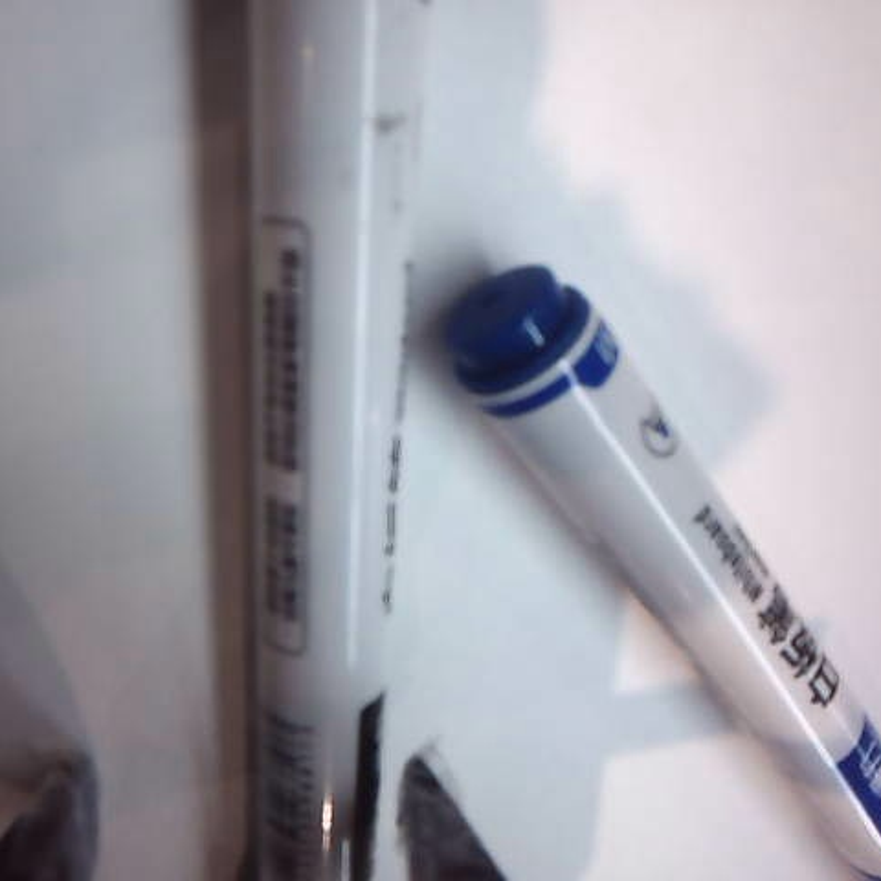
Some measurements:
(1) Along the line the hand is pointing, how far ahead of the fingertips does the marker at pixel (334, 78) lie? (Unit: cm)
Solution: 1.0 cm
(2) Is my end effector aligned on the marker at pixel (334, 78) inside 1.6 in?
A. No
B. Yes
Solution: A
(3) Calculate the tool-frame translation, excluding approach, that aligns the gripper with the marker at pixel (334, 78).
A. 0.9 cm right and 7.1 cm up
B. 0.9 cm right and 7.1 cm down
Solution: A
